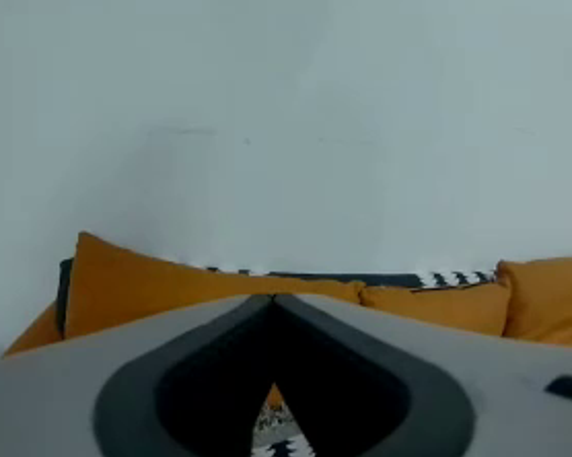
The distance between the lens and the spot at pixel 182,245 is 634mm.
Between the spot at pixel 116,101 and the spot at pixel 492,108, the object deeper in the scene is the spot at pixel 492,108.
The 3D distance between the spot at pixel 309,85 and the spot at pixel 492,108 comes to 437mm.
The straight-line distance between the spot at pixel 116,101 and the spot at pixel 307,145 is 382mm.
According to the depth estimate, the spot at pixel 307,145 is 587mm from the camera.
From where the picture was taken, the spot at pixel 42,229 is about 587mm away.
